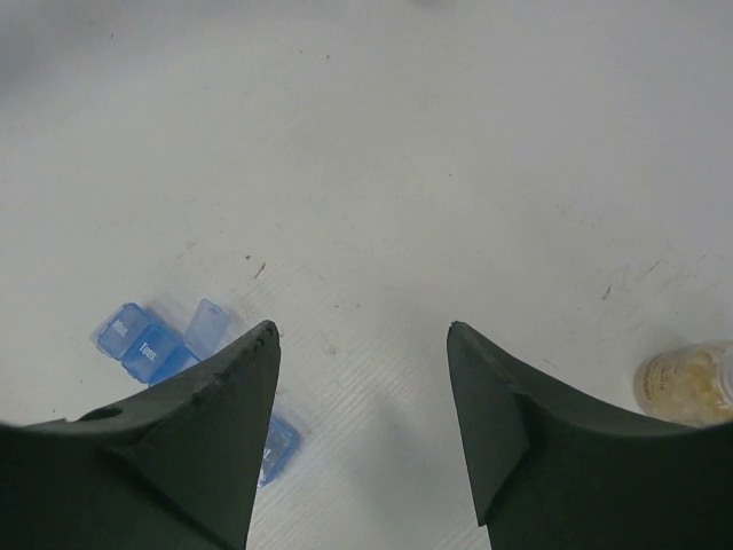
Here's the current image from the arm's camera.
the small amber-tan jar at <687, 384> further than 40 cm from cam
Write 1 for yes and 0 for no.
0
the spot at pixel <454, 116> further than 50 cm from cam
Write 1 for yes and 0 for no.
0
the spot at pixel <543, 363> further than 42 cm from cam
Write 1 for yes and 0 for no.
0
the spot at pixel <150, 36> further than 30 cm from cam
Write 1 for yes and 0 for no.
1
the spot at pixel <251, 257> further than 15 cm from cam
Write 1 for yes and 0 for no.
1
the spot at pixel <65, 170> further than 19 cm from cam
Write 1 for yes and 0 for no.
1
